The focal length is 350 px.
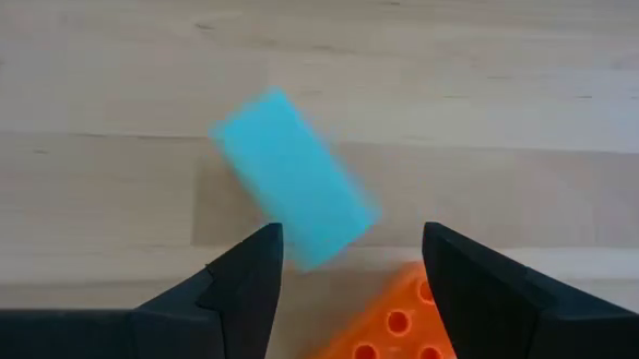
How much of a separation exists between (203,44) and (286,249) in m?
0.110

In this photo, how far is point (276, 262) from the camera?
9.5cm

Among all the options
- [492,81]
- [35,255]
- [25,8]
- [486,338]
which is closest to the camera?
[486,338]

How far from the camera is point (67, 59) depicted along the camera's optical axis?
16.1 centimetres

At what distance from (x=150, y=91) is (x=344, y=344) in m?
0.142

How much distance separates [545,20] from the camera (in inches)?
8.47

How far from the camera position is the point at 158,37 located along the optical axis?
17.3 centimetres

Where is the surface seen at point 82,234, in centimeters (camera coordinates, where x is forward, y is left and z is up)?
(14.2, 9.7, -2.2)

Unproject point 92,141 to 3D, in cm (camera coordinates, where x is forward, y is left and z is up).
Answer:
(15.3, 10.0, 1.7)

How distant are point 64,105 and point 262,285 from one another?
0.137 metres

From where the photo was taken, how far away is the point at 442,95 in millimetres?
194

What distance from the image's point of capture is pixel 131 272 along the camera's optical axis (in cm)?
14.2

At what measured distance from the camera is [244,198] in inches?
6.23

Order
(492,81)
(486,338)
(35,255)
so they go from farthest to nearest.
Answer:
(492,81) > (35,255) > (486,338)

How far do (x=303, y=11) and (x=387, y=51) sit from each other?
51 mm

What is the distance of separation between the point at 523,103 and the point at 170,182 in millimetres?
191

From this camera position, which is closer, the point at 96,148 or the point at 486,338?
the point at 486,338

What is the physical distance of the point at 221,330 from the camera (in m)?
0.058

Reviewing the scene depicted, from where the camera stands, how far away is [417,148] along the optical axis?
181mm

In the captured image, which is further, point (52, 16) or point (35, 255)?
point (52, 16)

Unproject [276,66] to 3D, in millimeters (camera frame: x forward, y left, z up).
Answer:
(180, 22, 58)

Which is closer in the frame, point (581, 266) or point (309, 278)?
point (309, 278)

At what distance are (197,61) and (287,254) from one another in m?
0.104
